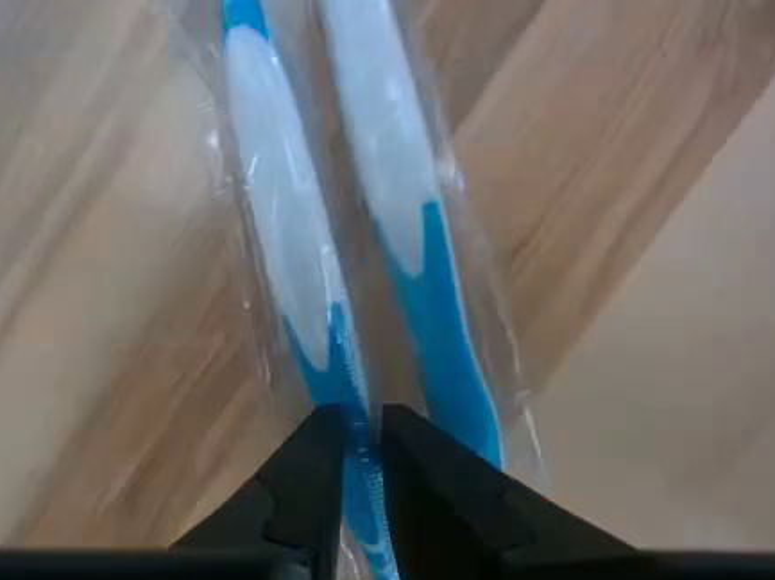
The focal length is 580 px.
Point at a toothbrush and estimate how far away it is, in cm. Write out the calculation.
Location: (385, 122)
Edge pixels: (382, 242), (446, 224)
Size in pixels = √((446 − 382)² + (242 − 224)²) = 66 px
Real size ≈ 1.2 cm
Distance from the camera = focal length × real size ÷ size in pixels = 580 × 1.2 ÷ 66 = 10.5 cm
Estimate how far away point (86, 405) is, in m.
0.115
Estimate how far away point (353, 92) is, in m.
0.104
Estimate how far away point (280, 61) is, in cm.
10.4
